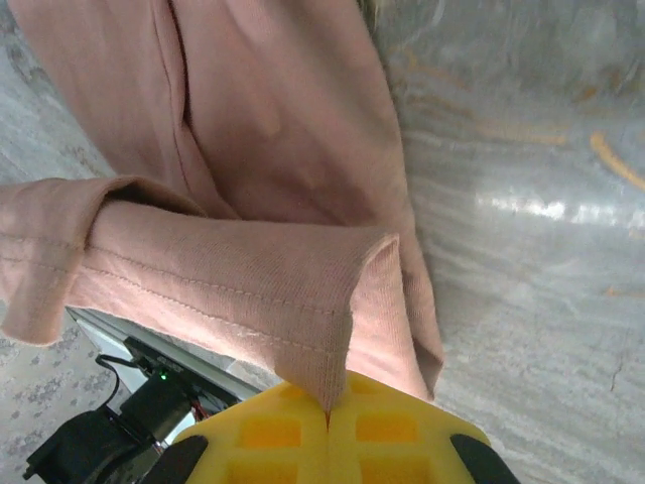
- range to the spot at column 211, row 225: 10 centimeters.
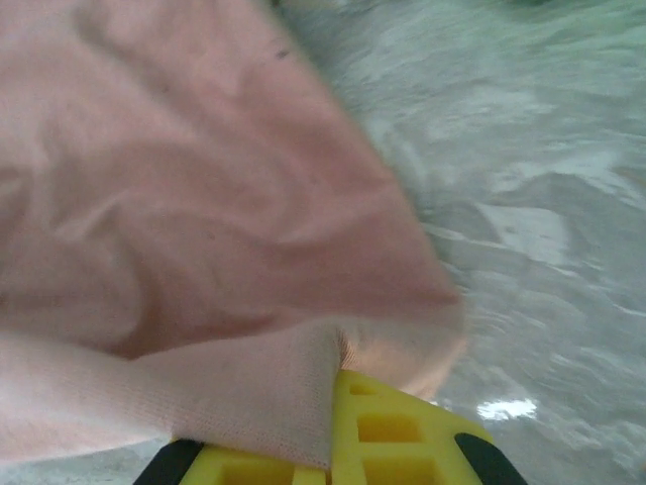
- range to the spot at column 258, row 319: 16 centimeters.
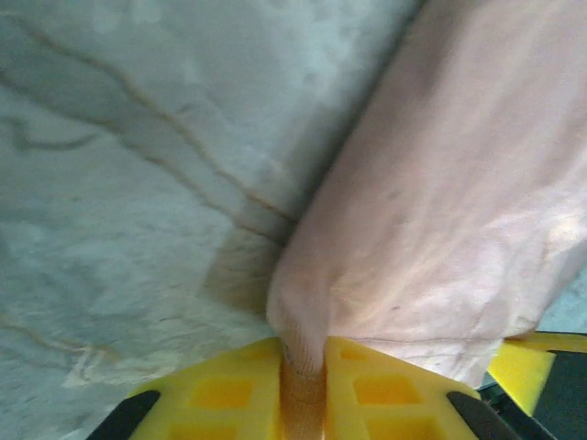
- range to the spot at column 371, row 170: 7 centimeters.
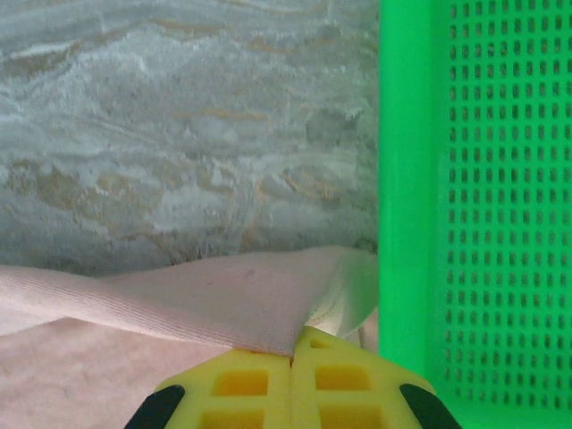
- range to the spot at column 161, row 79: 23 centimeters.
